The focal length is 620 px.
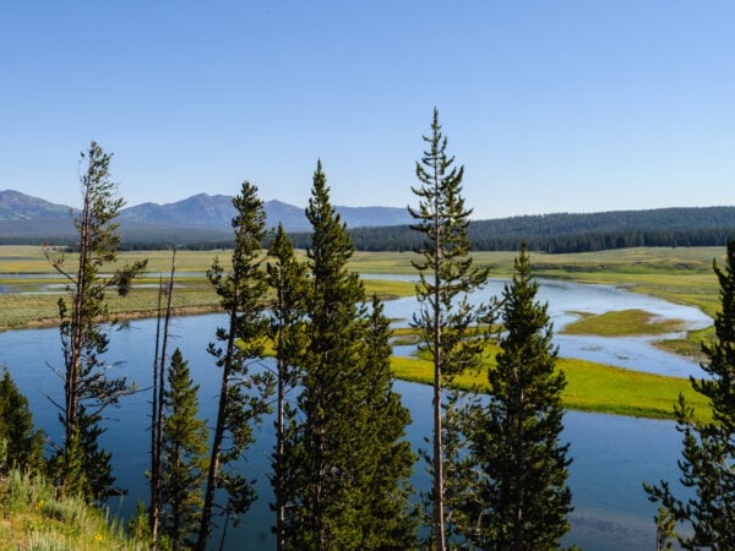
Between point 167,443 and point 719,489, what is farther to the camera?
point 167,443

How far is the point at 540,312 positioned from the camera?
2686 cm

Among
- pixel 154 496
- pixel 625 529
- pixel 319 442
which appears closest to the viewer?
pixel 154 496

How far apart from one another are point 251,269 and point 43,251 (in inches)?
331

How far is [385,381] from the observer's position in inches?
1331

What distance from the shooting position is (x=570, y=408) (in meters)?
56.7

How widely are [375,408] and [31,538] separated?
2443 centimetres

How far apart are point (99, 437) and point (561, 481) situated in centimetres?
3747

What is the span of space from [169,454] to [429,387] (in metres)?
33.9

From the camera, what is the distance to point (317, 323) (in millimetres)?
29896

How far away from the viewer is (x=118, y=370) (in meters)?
67.3

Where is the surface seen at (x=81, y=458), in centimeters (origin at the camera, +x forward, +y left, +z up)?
(2939, 1346, -863)

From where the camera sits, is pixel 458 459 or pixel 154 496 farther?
pixel 458 459

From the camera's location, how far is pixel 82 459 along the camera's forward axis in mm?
31785

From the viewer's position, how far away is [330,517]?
27.7m

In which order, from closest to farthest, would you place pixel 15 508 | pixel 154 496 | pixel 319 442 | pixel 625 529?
pixel 15 508 < pixel 154 496 < pixel 319 442 < pixel 625 529

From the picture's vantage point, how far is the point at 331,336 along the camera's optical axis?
97.2 feet

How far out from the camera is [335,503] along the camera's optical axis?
28.0 metres

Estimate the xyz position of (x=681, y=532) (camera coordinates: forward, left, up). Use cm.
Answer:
(3599, -1838, -1501)

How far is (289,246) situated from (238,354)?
5.48 metres

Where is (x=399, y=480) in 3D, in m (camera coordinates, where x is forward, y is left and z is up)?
(35.54, -1.87, -11.78)

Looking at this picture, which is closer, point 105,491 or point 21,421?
point 105,491

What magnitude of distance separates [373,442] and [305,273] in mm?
8863
